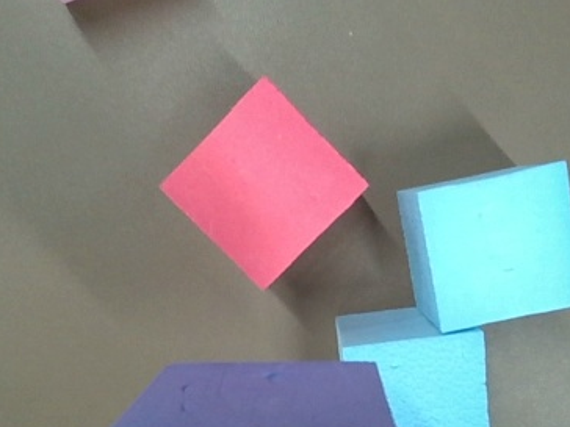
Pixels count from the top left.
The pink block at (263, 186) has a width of 0.060 m.
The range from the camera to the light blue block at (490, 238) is 0.247 m.
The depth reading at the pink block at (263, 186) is 0.244 m.
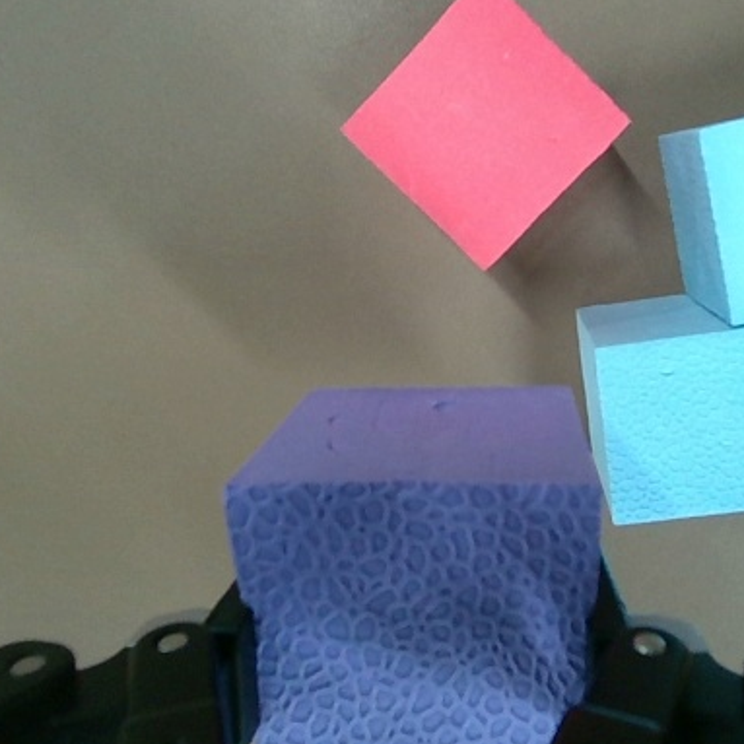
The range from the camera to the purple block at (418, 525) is 0.122 m.
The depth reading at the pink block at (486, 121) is 0.219 m.
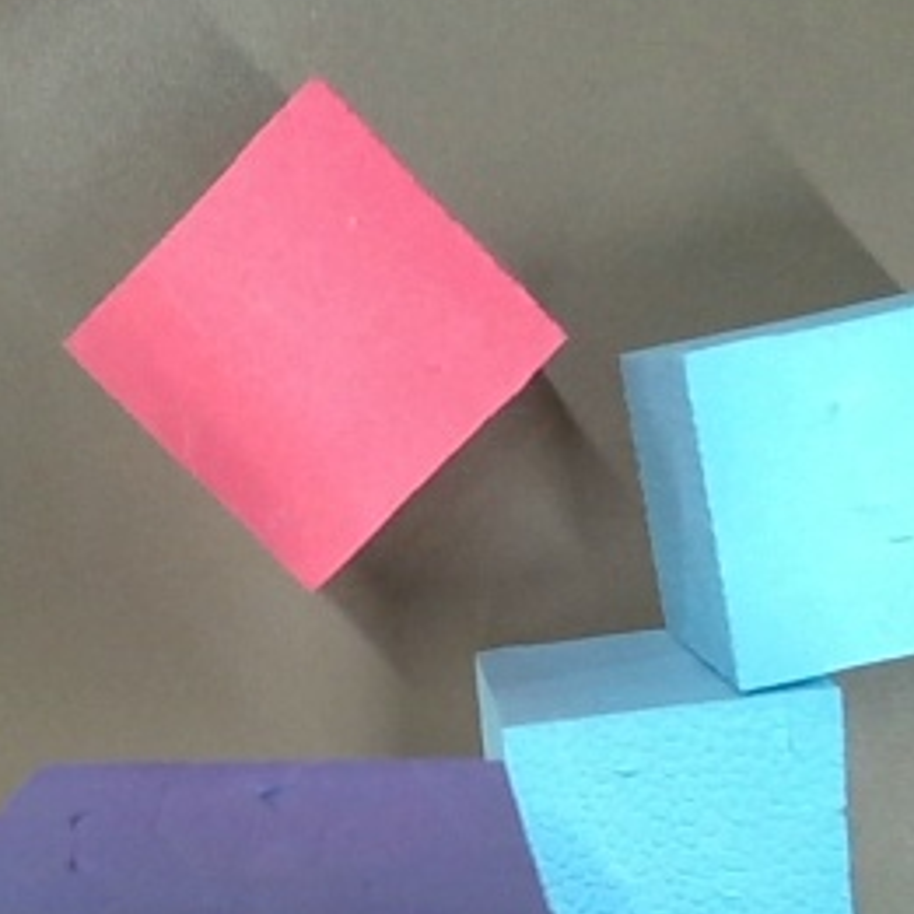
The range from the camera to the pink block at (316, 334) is 0.228 m.
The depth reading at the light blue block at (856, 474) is 0.229 m.
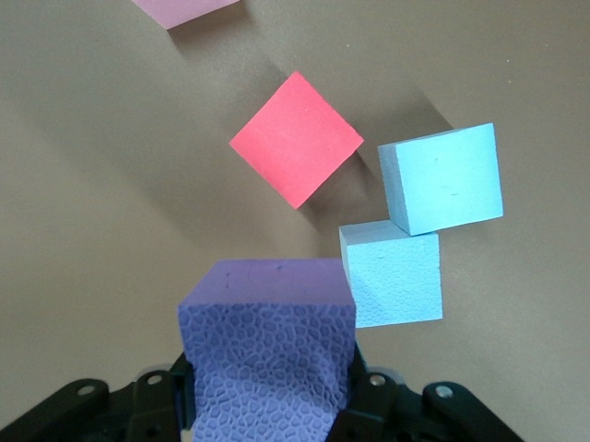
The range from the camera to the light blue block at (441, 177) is 0.224 m.
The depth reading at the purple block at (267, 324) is 0.123 m.
